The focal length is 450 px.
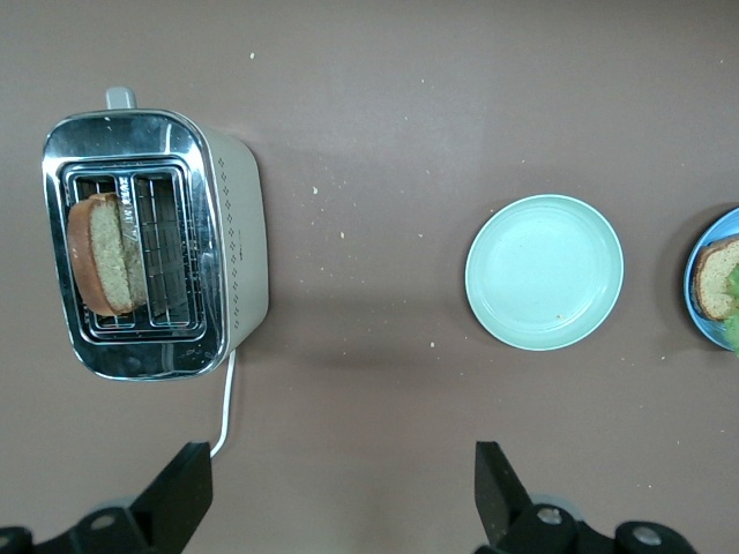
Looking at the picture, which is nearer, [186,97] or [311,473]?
[186,97]

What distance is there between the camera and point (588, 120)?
550 mm

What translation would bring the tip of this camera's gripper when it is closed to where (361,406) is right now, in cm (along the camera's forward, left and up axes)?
(45.5, 0.5, -11.0)

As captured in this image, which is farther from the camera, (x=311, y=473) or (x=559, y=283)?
(x=311, y=473)

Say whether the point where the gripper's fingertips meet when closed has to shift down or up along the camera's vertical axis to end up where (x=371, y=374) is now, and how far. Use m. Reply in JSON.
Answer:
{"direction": "down", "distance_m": 0.064}

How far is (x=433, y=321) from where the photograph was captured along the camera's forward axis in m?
0.596

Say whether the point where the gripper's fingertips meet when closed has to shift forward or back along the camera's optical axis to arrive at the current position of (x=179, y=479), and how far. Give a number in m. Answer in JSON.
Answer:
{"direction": "back", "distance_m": 0.038}

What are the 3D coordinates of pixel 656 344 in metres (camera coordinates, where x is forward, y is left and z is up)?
(0.598, -0.382, -0.084)

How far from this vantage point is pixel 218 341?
42.0cm

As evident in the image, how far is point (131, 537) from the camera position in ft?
0.319

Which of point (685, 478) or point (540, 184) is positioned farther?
point (685, 478)

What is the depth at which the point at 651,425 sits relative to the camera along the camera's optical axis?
618 millimetres

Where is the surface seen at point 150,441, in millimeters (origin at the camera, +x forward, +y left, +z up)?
(633, 318, -227)

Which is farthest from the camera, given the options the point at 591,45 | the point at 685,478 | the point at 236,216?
the point at 685,478

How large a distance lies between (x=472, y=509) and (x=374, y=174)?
1.617 ft

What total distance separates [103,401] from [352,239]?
1.377ft

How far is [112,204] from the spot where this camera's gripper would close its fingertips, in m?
0.341

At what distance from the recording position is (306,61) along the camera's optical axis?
1.779ft

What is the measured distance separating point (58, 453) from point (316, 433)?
377 mm

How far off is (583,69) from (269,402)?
589 millimetres

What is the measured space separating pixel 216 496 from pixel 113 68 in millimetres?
592

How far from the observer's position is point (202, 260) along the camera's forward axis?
402 millimetres

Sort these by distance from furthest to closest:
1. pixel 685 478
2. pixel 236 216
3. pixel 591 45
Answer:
pixel 685 478, pixel 591 45, pixel 236 216

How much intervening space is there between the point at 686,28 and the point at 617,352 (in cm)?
40.7

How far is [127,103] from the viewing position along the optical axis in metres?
0.430

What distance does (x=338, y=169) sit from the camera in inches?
22.20

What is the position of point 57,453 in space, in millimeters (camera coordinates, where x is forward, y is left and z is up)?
(639, 456, -247)
